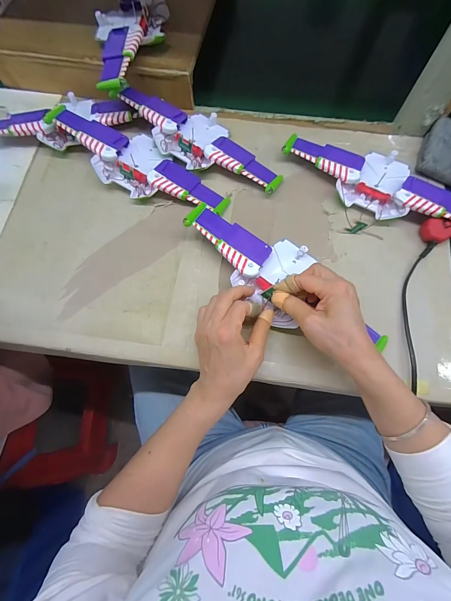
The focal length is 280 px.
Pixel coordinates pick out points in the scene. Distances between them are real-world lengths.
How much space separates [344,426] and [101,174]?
1.796 ft

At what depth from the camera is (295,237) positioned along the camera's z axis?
16.09 inches

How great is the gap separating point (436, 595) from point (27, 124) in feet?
2.23

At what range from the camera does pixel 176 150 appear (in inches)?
17.09

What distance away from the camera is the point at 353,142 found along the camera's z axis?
450mm

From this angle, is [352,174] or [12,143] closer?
[352,174]

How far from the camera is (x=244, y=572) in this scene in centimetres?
17.4

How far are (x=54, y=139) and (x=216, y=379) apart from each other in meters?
0.46

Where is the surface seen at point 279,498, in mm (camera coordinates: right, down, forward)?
(41, 151, 213)

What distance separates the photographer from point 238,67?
0.75m

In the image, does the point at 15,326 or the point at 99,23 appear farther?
the point at 99,23

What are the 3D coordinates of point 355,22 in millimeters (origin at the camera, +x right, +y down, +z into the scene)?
(319, -683, 687)

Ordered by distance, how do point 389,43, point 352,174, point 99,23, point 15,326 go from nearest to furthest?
point 15,326 → point 352,174 → point 99,23 → point 389,43

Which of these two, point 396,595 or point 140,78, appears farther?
point 140,78

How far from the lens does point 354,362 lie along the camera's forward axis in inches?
10.85

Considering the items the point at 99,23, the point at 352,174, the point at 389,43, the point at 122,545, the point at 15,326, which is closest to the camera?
the point at 122,545

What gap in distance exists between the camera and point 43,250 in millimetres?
409

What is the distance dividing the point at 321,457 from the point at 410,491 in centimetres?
9.7

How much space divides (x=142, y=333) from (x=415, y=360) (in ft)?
1.12

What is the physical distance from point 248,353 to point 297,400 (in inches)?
21.34

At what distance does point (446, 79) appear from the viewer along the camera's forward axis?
0.37 metres

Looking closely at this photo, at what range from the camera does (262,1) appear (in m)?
0.67

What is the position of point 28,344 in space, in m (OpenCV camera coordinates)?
(-0.250, 0.056, 0.355)
